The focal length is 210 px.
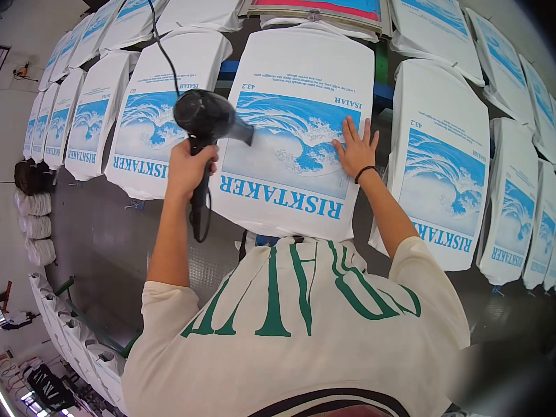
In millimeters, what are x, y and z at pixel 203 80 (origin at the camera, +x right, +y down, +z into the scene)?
(-237, -421, 578)

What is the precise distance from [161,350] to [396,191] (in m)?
0.62

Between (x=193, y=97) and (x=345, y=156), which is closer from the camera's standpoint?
(x=193, y=97)

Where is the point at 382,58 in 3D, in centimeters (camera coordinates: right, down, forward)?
(42.5, -58.5, 61.5)

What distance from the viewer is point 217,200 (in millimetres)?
608

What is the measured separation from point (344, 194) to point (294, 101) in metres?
0.29

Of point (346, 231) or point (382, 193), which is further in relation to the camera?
point (346, 231)

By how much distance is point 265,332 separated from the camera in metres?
0.19

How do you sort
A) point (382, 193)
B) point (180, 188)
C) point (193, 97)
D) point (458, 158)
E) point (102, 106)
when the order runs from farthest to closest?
point (102, 106), point (458, 158), point (382, 193), point (180, 188), point (193, 97)

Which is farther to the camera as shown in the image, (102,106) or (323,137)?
(102,106)

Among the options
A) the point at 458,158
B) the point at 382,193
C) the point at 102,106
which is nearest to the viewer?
the point at 382,193

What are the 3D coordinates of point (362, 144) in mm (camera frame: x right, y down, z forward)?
(214, -160, 495)

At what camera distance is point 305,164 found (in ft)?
1.84

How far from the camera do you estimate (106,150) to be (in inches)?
27.15

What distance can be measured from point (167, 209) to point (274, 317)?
0.805 feet

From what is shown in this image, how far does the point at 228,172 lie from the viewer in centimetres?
59.4

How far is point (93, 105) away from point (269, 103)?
902mm

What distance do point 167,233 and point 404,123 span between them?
65.8cm

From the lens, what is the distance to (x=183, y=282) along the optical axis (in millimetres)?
343

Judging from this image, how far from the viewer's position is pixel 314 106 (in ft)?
1.78

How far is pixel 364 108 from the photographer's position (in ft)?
1.71

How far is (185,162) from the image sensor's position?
0.33 metres

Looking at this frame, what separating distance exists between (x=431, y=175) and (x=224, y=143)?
0.63 metres
